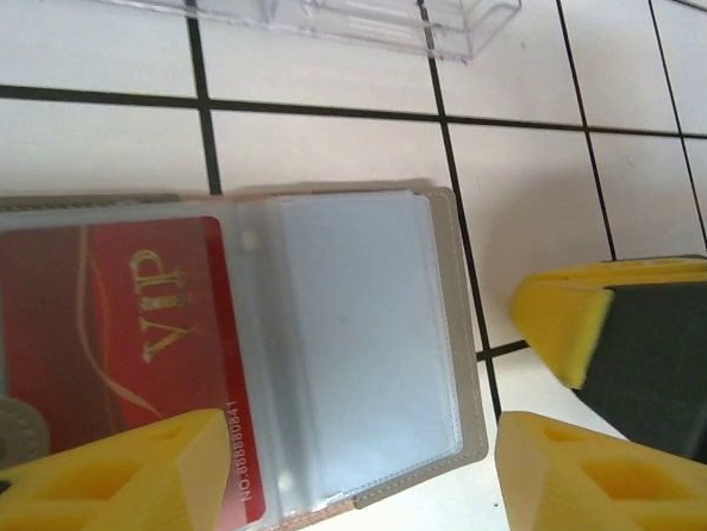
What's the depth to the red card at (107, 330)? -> The range from the camera to the red card at (107, 330) is 11.8cm.
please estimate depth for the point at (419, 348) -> The camera is separated from the point at (419, 348) by 16.4cm.
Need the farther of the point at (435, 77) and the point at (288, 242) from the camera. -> Looking at the point at (435, 77) and the point at (288, 242), the one further back is the point at (435, 77).
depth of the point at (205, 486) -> Along the camera's viewing axis, the point at (205, 486) is 8.2cm out.
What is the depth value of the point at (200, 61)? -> In camera coordinates, the point at (200, 61) has a depth of 15.0cm.
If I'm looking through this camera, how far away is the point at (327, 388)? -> Looking through the camera, the point at (327, 388) is about 14.5cm away.
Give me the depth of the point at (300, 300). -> The point at (300, 300) is at a depth of 14.5cm.
